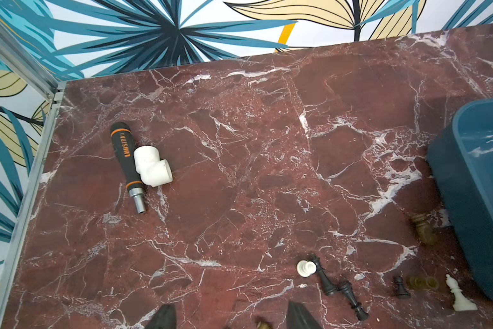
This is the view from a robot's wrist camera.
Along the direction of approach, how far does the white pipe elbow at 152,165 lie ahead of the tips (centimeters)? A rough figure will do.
The white pipe elbow at 152,165 is 24 cm ahead.
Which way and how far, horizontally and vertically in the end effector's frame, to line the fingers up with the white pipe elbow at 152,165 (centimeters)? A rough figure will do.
The gripper should go 12 cm left and 3 cm down.
